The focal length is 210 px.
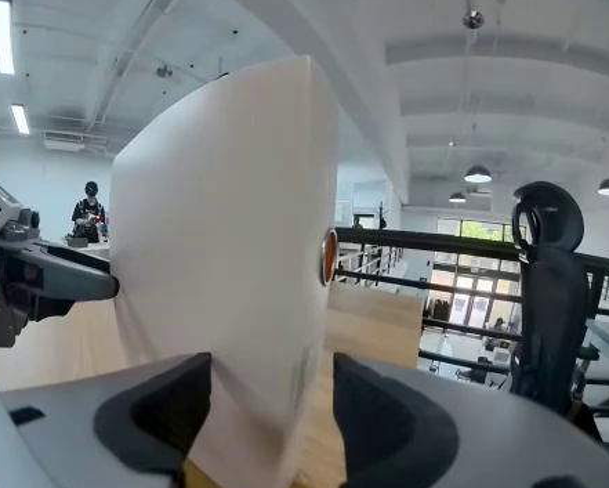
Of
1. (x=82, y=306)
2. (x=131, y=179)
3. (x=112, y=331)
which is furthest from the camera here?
(x=82, y=306)

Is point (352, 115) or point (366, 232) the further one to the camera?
point (352, 115)

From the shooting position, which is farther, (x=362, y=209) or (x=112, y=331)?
(x=362, y=209)

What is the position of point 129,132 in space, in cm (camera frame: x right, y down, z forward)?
(-426.9, -291.8, 377.7)

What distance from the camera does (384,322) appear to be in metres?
0.57

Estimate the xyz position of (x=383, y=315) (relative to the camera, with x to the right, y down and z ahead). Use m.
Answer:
(0.249, 0.220, 0.620)

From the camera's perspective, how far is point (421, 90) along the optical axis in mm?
3210

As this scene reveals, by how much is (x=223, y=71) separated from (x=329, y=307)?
3946 mm

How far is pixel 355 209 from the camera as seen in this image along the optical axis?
19.139ft

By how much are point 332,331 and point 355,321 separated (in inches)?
4.04

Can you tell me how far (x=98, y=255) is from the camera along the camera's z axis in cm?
144.2

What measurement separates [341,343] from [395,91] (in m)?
4.56

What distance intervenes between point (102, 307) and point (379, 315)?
2.758 ft

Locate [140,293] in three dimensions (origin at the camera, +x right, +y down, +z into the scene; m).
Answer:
(-0.135, 0.041, 0.137)

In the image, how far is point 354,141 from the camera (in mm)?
5316

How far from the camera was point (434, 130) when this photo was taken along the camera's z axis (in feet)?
14.12

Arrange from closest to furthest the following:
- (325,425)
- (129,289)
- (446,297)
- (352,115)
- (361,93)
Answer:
(129,289) → (325,425) → (361,93) → (352,115) → (446,297)

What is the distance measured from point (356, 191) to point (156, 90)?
529.7 cm

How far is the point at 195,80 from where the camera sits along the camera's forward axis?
111.49 inches

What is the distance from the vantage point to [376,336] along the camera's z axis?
0.49 meters

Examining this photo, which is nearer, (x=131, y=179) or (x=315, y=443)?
(x=131, y=179)

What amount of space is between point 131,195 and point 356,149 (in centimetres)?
600.8

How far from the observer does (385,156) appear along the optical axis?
3.05 metres
